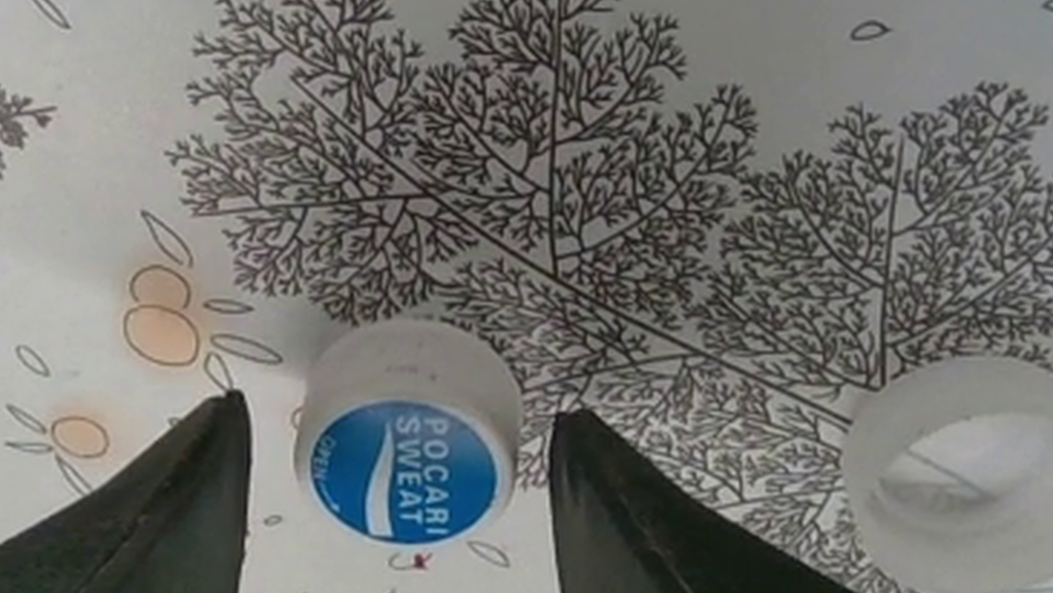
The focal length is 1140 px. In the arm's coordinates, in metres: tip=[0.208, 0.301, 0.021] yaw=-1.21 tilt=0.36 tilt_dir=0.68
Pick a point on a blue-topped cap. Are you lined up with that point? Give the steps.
Blue-topped cap: at (407, 430)
Spot straight below the gripper: (398, 426)
Error right in the image ≈ 0.003 m
Error up in the image ≈ 0.008 m
Image right, in the arm's axes = (cos(yaw), sin(yaw)) = (cos(-1.21), sin(-1.21)) = (0.353, -0.936)
Image up, in the arm's axes = (-sin(yaw), cos(yaw)) = (0.936, 0.353)
Move = error right × image right + error up × image up = 0.003 × (0.353, -0.936) + 0.008 × (0.936, 0.353) = (0.009, 0.000) m
Goal = tip + move = (0.208, 0.301) + (0.009, 0.000) = (0.217, 0.301) m
Distance to move = √(0.009² + 0.000²) = 0.009 m
Lined up (within 0.02 m)? 0.009 < 0.02, so yes
